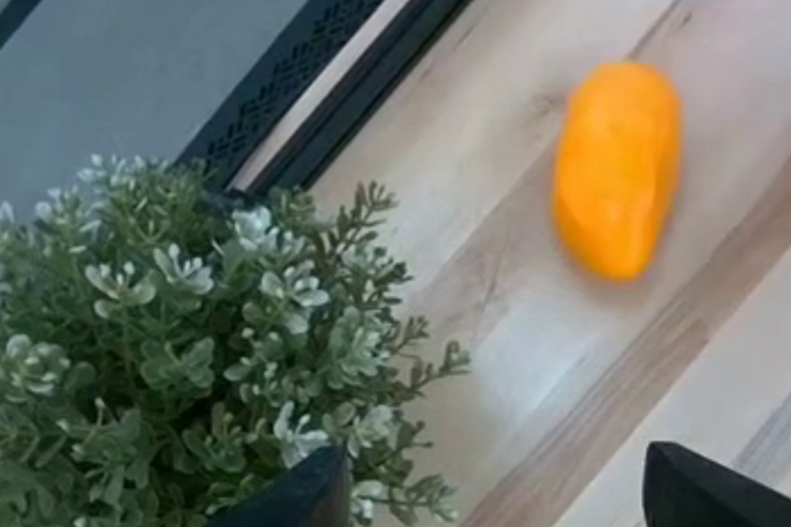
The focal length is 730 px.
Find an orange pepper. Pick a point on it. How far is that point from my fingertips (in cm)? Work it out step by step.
Where the fingertips would meet: at (495, 479), depth ≈ 11.0 cm
Orange pepper: at (618, 152), depth ≈ 34.2 cm
Forward = object depth - fingertip depth = 34.2 - 11.0 = 23.2 cm
Right of the fingertips ≈ 7.9 cm
Down from the fingertips ≈ -11.2 cm
Total distance = √(forward² + right² + down²) = √(23.2² + 7.9² + (-11.2)²) = 26.9 cm
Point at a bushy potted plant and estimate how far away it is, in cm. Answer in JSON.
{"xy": [181, 342], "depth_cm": 20.7}
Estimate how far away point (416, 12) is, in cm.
42.5
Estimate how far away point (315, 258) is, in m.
0.238
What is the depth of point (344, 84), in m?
0.424
